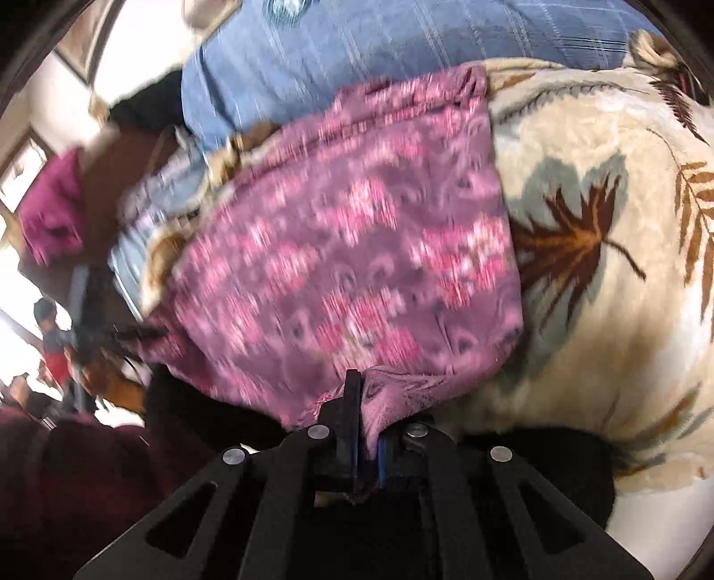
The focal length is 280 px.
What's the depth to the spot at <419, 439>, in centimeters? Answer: 7.6 centimeters or so.
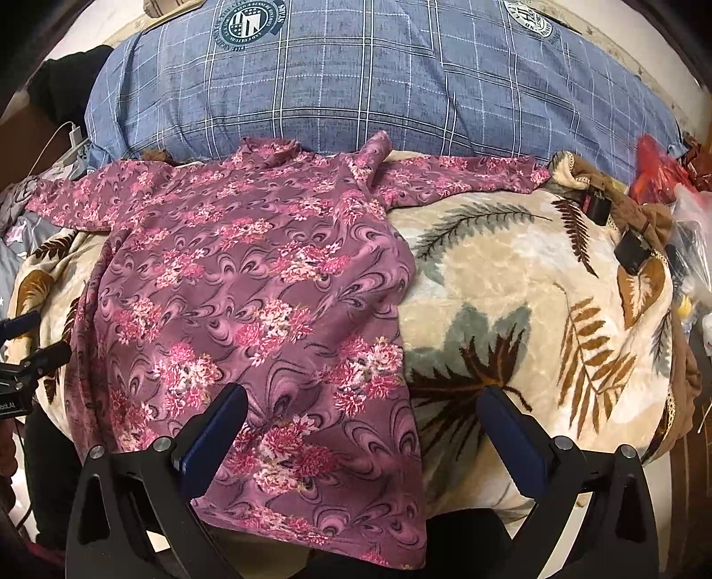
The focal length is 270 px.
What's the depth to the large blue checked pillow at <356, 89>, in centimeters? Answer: 36.3 centimeters or so.
